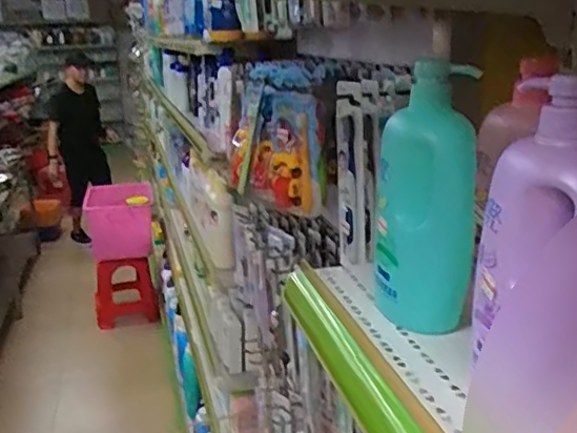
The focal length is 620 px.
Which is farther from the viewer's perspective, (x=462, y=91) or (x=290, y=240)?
(x=290, y=240)

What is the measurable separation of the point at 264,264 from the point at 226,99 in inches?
15.29

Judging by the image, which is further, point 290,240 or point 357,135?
point 290,240

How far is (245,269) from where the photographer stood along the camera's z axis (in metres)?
1.325

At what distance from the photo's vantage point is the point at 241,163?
1.033 m

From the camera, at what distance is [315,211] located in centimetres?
94.4

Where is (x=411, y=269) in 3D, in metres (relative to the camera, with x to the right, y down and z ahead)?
(0.105, 0.046, 0.541)

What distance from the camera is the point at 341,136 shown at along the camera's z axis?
754 millimetres

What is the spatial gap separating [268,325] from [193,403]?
123.5cm

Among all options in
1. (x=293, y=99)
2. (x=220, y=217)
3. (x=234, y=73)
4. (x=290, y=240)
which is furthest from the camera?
(x=220, y=217)

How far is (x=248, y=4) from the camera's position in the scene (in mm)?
1160

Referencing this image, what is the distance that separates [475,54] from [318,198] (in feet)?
1.019

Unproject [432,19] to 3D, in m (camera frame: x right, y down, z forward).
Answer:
(0.169, -0.232, 0.742)

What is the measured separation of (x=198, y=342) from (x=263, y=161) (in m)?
1.185

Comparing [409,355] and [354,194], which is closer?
[409,355]

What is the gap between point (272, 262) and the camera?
1081mm

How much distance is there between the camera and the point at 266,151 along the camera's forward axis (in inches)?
39.39

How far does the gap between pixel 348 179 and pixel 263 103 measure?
281mm

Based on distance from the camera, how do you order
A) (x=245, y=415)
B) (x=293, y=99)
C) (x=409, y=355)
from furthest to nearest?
(x=245, y=415)
(x=293, y=99)
(x=409, y=355)

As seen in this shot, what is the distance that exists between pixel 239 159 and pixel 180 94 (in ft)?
4.507

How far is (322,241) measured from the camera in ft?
3.621

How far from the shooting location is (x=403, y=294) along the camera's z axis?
1.824 feet

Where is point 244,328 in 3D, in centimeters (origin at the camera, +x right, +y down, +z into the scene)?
(-10.4, 26.3, 145.6)
